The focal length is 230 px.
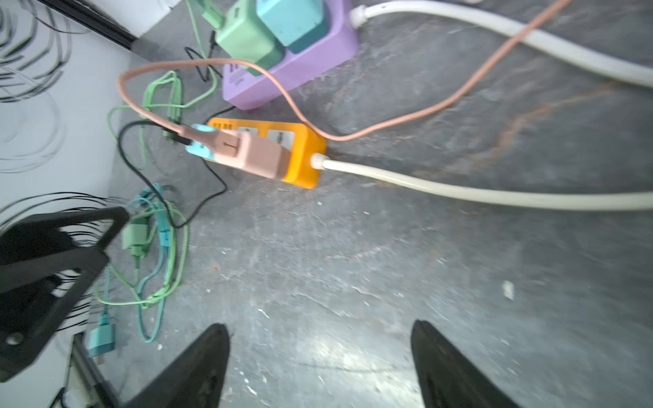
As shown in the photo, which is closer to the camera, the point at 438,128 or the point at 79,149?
the point at 438,128

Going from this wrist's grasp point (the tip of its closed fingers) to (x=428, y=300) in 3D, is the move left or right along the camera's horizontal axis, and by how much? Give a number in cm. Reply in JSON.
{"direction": "right", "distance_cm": 7.5}

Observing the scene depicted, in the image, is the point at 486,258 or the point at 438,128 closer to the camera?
the point at 486,258

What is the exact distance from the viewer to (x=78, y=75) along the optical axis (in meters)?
0.556

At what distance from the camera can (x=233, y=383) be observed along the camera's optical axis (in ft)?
0.813

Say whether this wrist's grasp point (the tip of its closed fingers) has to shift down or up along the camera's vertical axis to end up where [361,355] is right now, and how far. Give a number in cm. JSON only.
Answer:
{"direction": "down", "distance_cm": 6.0}

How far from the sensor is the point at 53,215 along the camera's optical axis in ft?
0.698

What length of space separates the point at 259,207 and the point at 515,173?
222mm

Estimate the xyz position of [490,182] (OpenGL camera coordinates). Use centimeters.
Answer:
(10.8, 1.2, -14.4)

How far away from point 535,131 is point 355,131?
0.387 feet

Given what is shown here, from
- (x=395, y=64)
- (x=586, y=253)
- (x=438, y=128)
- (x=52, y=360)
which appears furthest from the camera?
(x=52, y=360)

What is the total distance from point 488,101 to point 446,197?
6.4 cm

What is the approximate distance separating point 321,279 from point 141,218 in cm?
37.9

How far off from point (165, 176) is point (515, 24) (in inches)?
18.52

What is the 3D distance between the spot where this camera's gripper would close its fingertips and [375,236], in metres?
0.100

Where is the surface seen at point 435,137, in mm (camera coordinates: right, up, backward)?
(84, 44, -164)

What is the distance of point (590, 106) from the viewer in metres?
0.123

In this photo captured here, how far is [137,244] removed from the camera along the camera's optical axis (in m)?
0.393

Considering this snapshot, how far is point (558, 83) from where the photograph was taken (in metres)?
0.131

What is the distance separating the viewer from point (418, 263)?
160 mm

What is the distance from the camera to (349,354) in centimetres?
18.0

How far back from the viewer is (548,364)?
0.395 ft

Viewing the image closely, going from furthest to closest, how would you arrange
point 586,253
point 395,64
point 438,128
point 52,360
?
point 52,360 > point 395,64 > point 438,128 > point 586,253

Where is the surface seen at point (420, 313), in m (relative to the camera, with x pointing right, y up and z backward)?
(0.069, -0.072, -0.157)

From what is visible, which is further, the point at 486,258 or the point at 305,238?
the point at 305,238

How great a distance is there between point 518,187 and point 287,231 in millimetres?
181

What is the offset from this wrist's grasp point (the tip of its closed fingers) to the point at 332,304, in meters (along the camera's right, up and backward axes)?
(0.012, -0.030, -0.099)
